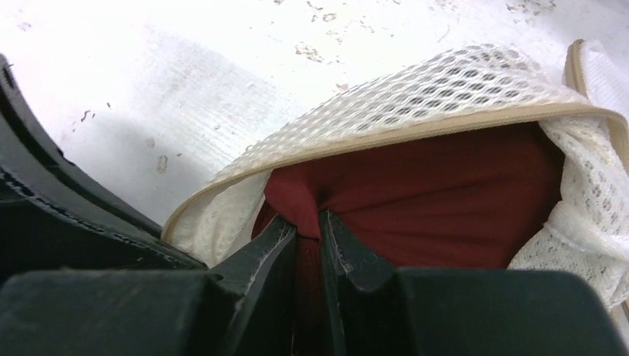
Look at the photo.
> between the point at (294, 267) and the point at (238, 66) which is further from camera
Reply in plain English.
The point at (238, 66), by depth.
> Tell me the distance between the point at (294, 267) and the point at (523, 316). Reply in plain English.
It's about 8.2 cm.
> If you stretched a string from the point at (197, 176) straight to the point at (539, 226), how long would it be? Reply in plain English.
I'd say 18.5 cm.
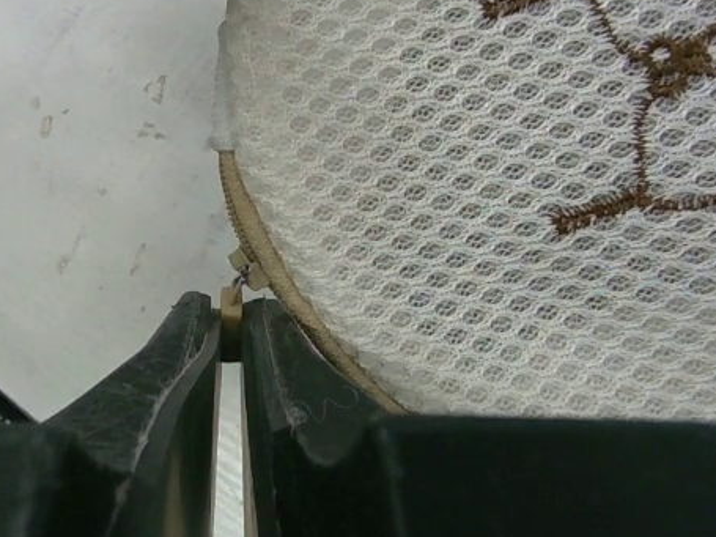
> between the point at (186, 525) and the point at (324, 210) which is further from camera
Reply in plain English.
The point at (324, 210), by depth.
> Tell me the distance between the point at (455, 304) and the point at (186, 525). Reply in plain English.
It's about 8.3 cm.
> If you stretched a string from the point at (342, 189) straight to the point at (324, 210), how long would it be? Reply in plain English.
I'd say 0.6 cm.
